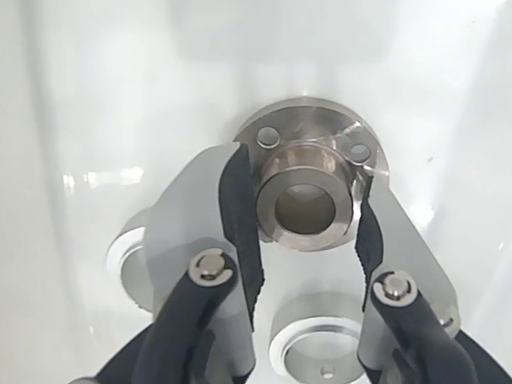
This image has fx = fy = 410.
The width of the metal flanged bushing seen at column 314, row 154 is 4.2 centimetres.
